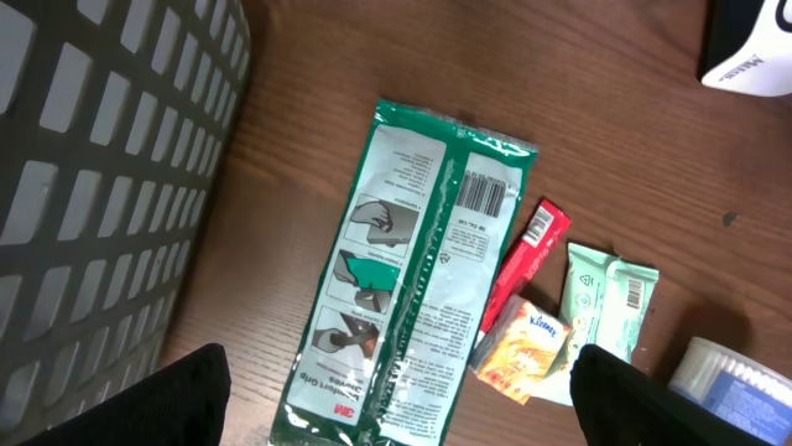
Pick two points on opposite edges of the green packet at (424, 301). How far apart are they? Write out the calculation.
Physical size ~ 13.0 cm
Opposite edges: (325, 269), (479, 320)
Size in the image = sqrt((479 - 325)**2 + (320 - 269)**2) = 162 px
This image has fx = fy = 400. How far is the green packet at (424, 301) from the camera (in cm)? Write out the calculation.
Depth = focal length * physical size / size in the image = 400 * 13.0 / 162 = 32.1 cm
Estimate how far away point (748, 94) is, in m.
0.37
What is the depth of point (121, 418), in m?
0.06
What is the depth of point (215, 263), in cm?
32.9
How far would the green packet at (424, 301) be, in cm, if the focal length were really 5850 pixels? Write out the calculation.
Depth = focal length * physical size / size in the image = 5850 * 13.0 / 162 = 469.4 cm
